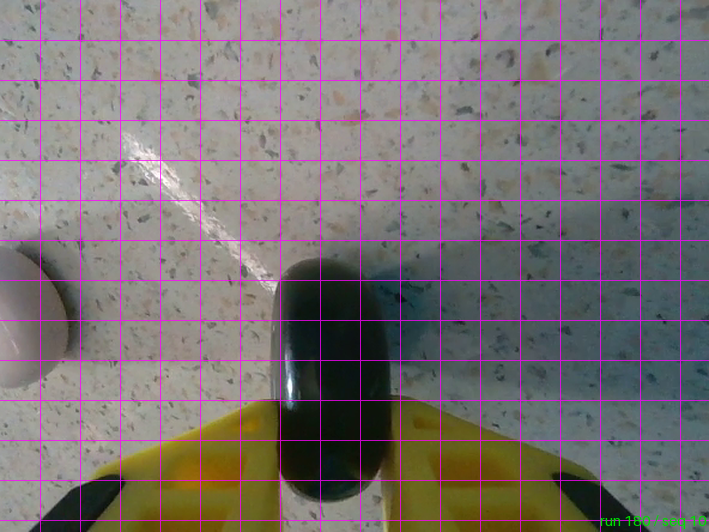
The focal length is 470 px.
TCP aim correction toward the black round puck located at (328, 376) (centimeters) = left: 0.1 / up: 1.7
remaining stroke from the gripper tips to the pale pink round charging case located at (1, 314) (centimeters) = 5.0
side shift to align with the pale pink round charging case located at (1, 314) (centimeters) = left: 10.1
